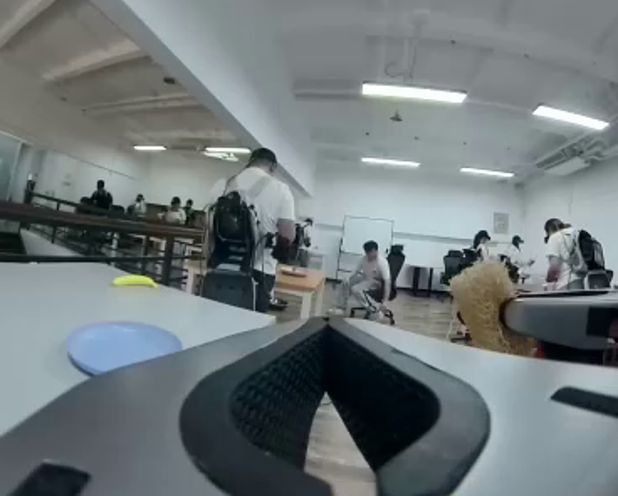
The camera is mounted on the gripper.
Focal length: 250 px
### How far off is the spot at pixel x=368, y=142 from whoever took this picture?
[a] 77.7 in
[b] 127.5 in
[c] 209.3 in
c

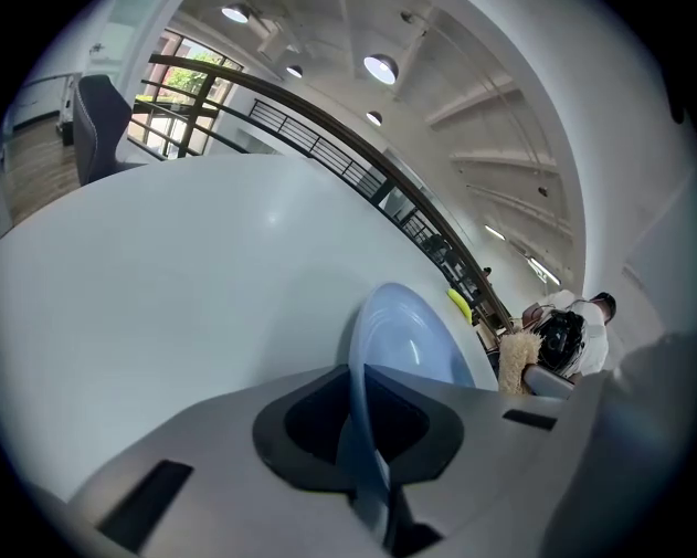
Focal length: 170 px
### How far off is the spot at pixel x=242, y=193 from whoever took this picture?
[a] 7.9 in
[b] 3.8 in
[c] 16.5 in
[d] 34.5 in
a

